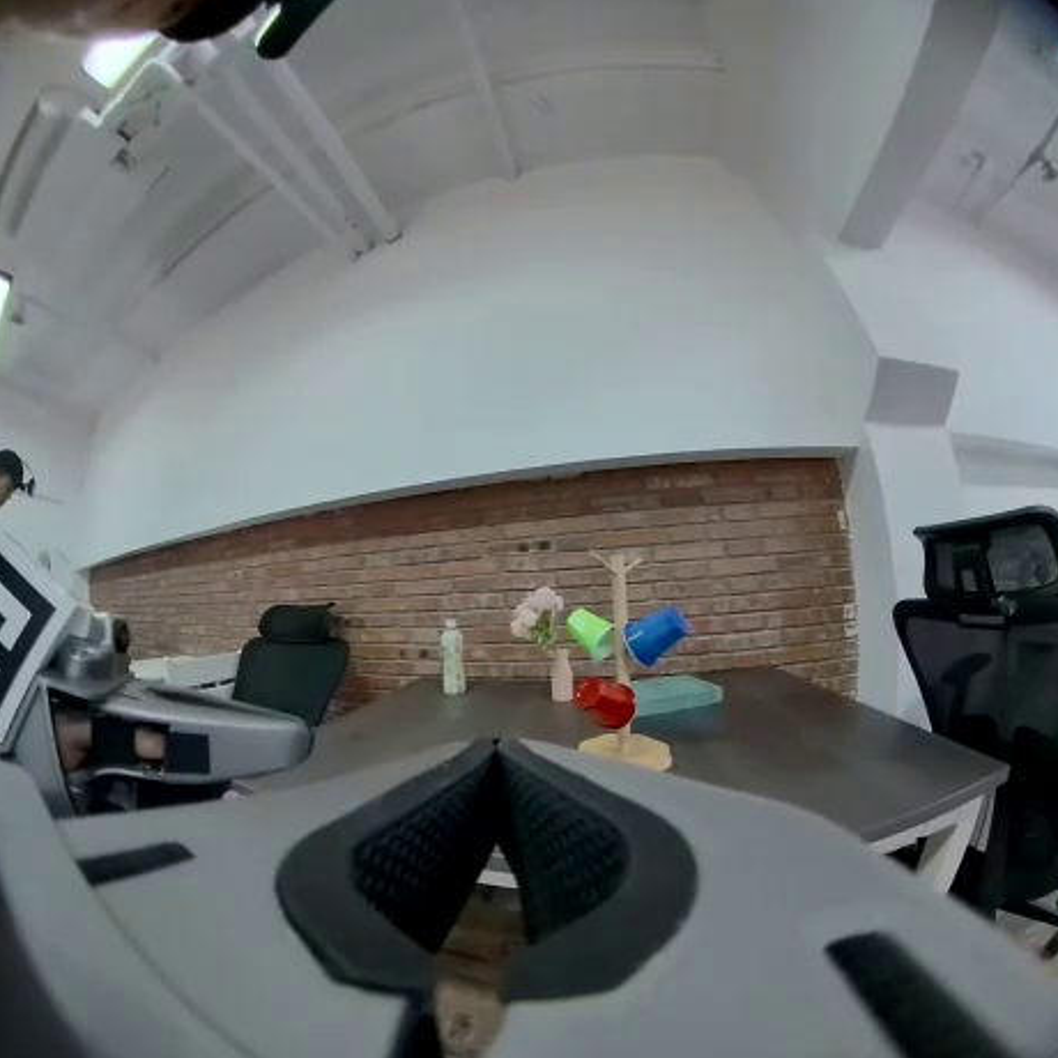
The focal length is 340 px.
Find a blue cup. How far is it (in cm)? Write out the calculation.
Pixel: (654, 638)
Endpoints: (629, 650), (687, 621)
Apparent size = √((687 − 629)² + (650 − 621)²) = 65 px
Actual size ≈ 9.3 cm
Distance = focal length × actual size ÷ apparent size = 340 × 9.3 ÷ 65 = 48.6 cm
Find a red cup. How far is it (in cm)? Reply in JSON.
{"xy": [608, 700], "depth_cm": 46.2}
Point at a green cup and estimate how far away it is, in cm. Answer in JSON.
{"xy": [592, 631], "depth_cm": 55.9}
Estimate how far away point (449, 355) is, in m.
1.143
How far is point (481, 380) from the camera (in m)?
1.101
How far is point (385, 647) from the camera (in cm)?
128.5
